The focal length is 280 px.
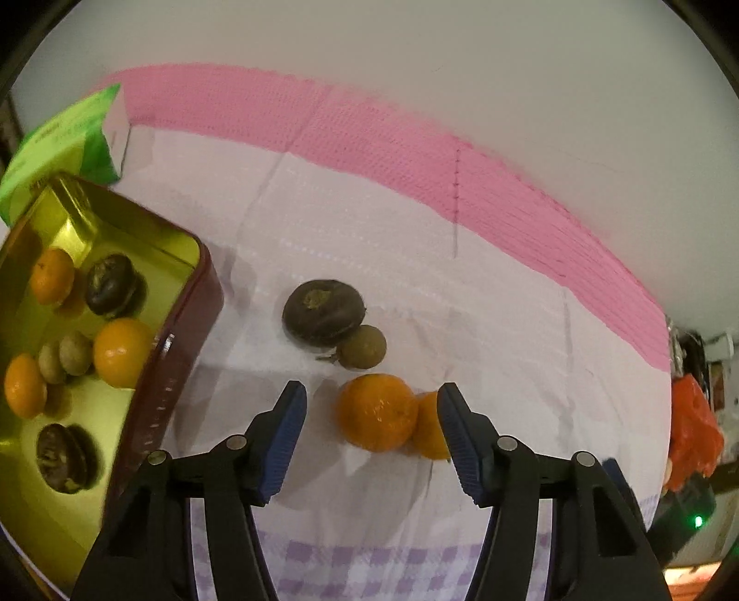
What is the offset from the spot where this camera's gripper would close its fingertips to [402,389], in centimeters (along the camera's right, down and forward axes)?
(1.4, -0.1, -0.6)

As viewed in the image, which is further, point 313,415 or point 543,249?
point 543,249

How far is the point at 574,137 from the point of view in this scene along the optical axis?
23.0 cm

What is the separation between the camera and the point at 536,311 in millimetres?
210

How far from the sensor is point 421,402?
0.135m

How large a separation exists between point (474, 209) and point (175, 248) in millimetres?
228

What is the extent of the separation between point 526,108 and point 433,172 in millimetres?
156

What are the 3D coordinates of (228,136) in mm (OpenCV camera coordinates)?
(-119, -147, 182)

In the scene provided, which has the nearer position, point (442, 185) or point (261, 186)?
point (261, 186)

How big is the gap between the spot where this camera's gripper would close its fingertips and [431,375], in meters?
0.047

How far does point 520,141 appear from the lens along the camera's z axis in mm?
265

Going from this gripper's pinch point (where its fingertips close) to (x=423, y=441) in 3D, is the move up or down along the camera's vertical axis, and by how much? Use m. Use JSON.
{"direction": "down", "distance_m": 0.028}

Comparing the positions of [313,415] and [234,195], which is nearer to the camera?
[313,415]

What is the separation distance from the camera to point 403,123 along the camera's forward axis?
0.248 m

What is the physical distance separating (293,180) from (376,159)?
75 mm

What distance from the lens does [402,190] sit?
20.9cm

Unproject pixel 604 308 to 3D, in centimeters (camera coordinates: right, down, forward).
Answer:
(27.3, -0.6, 25.6)

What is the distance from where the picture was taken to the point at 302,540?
0.353 feet

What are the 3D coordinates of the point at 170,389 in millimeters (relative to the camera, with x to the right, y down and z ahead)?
(-93, 35, 104)

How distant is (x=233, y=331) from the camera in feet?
0.451

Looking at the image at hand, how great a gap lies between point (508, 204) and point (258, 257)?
0.237 meters

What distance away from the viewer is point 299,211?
17.5cm

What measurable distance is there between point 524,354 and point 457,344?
0.202ft

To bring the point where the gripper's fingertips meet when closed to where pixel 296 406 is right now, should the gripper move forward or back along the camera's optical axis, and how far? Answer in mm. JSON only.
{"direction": "back", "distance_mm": 32}

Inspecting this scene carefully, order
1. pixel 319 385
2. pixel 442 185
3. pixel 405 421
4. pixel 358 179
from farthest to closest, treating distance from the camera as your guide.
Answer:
pixel 442 185
pixel 358 179
pixel 319 385
pixel 405 421

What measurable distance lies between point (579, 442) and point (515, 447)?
18.8 centimetres

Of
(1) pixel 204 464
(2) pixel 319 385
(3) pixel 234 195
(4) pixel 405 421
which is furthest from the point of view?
(3) pixel 234 195
